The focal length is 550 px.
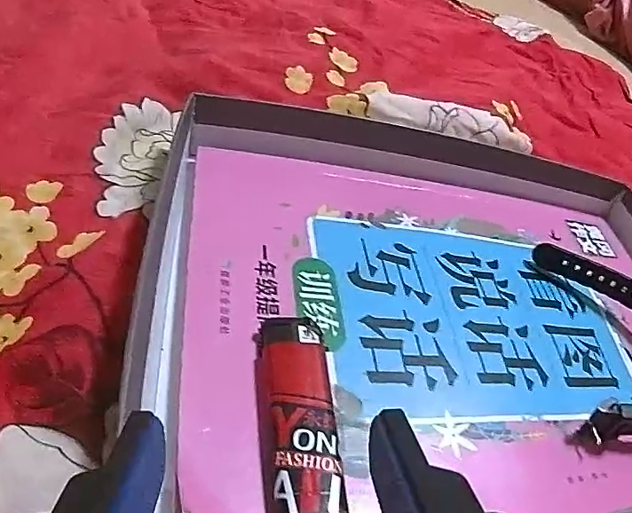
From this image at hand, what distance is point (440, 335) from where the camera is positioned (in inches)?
9.18

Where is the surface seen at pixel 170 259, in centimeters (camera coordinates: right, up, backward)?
(-6.0, -0.1, -21.9)

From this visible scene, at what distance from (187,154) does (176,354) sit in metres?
0.122

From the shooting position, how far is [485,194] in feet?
1.089

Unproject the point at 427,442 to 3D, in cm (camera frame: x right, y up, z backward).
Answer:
(4.3, -6.9, -19.3)

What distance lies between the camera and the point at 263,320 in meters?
0.205

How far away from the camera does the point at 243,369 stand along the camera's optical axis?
19.6 cm

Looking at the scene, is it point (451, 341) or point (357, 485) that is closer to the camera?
point (357, 485)

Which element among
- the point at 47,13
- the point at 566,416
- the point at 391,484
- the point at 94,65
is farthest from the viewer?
the point at 47,13

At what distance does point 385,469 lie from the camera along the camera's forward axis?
101 mm

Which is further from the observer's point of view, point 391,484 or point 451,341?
point 451,341

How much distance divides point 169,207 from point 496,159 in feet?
0.677

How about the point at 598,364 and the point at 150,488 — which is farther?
the point at 598,364

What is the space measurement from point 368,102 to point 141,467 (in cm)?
30.0

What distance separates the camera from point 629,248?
13.12 inches

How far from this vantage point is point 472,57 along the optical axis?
525 millimetres

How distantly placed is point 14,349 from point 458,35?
52.6 centimetres

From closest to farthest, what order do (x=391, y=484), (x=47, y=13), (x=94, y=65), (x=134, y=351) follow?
(x=391, y=484), (x=134, y=351), (x=94, y=65), (x=47, y=13)

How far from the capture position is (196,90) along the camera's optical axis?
0.322 metres

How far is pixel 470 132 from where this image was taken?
0.373 metres

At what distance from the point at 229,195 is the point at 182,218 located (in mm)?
33

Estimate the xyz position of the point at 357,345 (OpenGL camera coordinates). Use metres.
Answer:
(0.017, -0.036, -0.219)

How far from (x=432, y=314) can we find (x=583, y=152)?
296 mm
